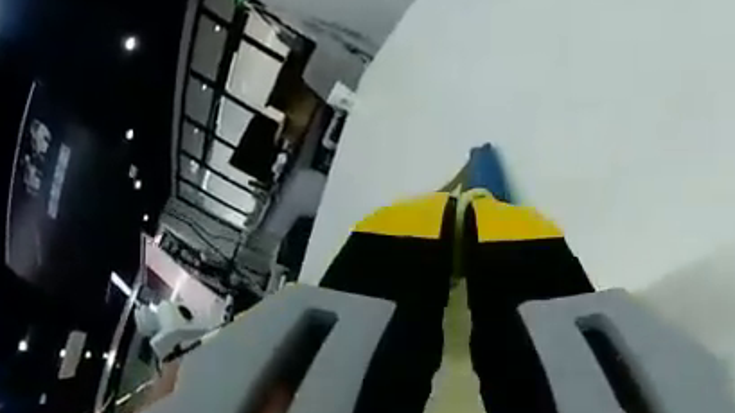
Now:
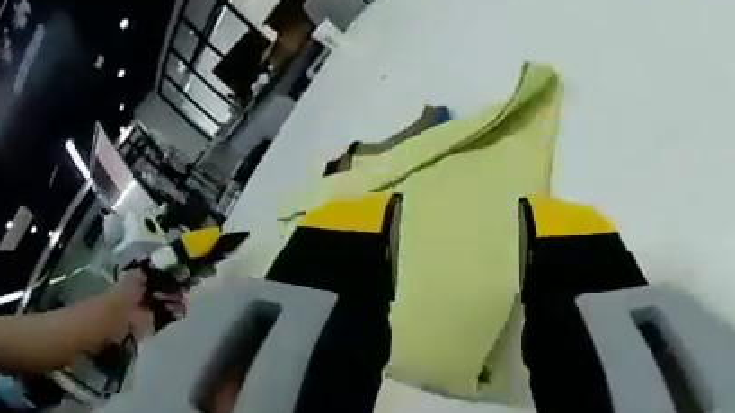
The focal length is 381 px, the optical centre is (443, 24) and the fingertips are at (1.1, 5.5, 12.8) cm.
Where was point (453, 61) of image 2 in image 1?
[470, 96]
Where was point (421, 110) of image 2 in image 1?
[468, 154]
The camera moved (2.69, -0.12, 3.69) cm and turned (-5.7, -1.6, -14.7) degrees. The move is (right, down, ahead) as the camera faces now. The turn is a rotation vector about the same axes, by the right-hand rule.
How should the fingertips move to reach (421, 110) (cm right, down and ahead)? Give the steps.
Same point in image 1: (468, 154)
Lens distortion: small
Corrected for the turn = (468, 154) rotated by (5.7, 1.6, 14.7) degrees = (450, 117)
Disparity in x = 450 - 421 = 29 px
Pixels from centre = 450 - 443 = 7 px
Depth = (focal length · move right - pixels from centre · move ahead) / disparity = (381 · 2.69 - 7 · 3.69) / 29 = (1024.89 - 25.83) / 29 = 999.06 / 29 = 34.5 cm
Right of the camera ≈ -2.0 cm
Down from the camera ≈ 8.0 cm
From the fingertips = (right, down, depth) - fingertips = (-2.0, 8.0, 34.5) - (1.1, 5.5, 12.8) = (-3.1, 2.5, 21.7) cm
Between the fingers? no
